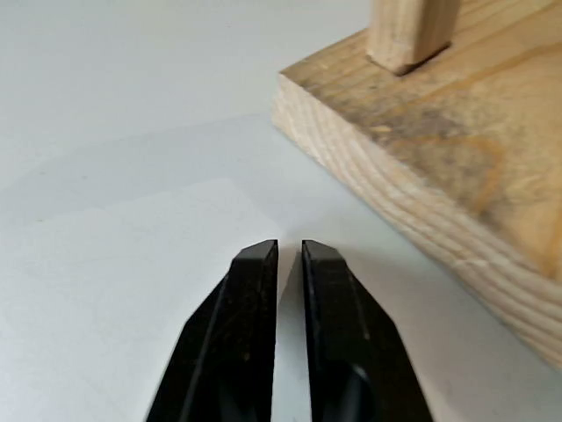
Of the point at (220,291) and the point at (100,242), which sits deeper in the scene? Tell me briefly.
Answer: The point at (100,242), I'd say.
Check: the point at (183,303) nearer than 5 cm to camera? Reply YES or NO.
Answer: NO.
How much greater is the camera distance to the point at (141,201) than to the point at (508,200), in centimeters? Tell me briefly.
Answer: That's about 2.9 cm.
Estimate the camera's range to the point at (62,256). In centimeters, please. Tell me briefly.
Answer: Roughly 10.1 cm from the viewpoint.
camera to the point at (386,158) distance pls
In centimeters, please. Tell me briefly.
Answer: I'd estimate 9.2 cm.
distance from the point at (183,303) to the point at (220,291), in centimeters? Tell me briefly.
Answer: They're about 3.4 cm apart.
